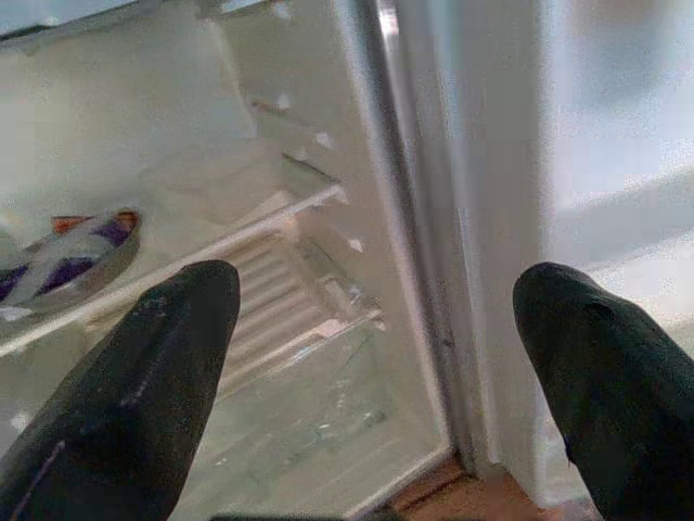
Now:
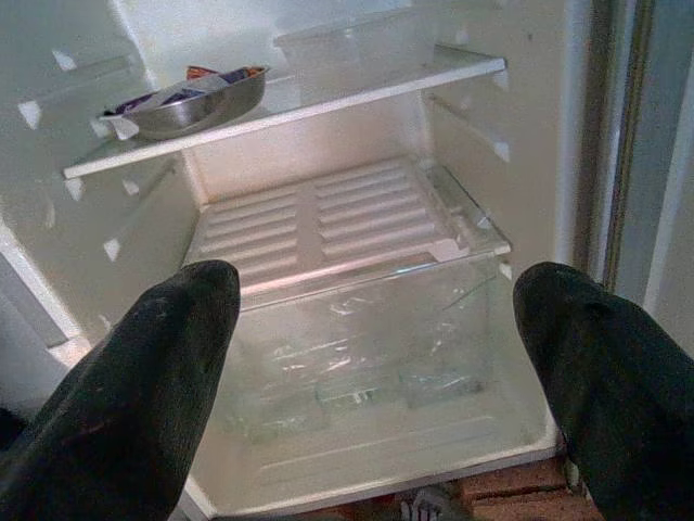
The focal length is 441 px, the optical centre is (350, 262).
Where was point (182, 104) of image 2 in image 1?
[72, 280]
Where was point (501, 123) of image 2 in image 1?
[349, 224]
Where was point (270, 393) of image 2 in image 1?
[206, 487]
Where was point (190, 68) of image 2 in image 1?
[54, 219]
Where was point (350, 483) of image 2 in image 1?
out of view
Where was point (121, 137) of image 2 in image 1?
[10, 318]
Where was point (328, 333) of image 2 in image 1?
[247, 419]
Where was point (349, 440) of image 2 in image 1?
[289, 501]
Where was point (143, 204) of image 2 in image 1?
[35, 360]
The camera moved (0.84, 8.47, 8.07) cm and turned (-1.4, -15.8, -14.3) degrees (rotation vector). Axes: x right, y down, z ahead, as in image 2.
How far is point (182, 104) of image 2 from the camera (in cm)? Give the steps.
Match in image 1: (72, 280)
Lens distortion: small
Without the rotation = (72, 280) rotated by (1.4, 15.8, 14.3) degrees = (224, 221)
Disparity in y = 221 - 104 = 117 px
Pixels from centre = 221 - 262 = -41 px
Depth = (focal length · move down - pixels from centre · move ahead) / disparity = (441 · 8.47 - (-41) · 8.07) / 117 = (3735.27 - (-330.87)) / 117 = 4066.14 / 117 = 34.8 cm
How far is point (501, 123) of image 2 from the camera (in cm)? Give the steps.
Match in image 1: (349, 224)
Lens distortion: small
Without the rotation = (349, 224) rotated by (1.4, 15.8, 14.3) degrees = (484, 228)
Disparity in y = 228 - 123 = 105 px
Pixels from centre = 228 - 262 = -34 px
Depth = (focal length · move down - pixels from centre · move ahead) / disparity = (441 · 8.47 - (-34) · 8.07) / 105 = (3735.27 - (-274.38)) / 105 = 4009.65 / 105 = 38.2 cm
